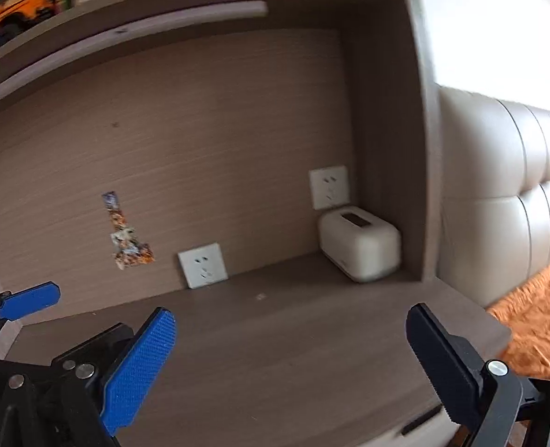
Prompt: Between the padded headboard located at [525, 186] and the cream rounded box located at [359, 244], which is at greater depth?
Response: the padded headboard

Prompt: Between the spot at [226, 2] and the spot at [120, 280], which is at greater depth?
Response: the spot at [120, 280]

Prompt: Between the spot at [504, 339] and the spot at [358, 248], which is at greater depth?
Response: the spot at [358, 248]

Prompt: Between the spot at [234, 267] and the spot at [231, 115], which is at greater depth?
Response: the spot at [234, 267]

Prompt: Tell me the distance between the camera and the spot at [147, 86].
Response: ~44.0 cm

